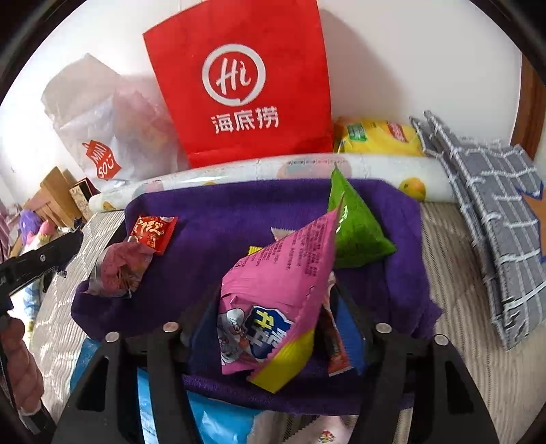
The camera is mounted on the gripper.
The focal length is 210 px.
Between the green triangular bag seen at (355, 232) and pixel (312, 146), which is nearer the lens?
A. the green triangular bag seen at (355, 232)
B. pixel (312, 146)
A. the green triangular bag seen at (355, 232)
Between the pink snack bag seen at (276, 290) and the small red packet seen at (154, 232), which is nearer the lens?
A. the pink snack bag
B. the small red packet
A. the pink snack bag
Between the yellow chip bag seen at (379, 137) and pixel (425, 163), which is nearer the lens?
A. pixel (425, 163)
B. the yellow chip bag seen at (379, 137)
A. pixel (425, 163)
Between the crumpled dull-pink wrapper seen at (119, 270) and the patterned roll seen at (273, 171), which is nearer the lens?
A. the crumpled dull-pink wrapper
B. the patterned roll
A. the crumpled dull-pink wrapper
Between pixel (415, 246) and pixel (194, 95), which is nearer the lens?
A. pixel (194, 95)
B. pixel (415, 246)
B. pixel (415, 246)
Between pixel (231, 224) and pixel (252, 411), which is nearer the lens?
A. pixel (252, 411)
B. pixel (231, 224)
A. pixel (252, 411)
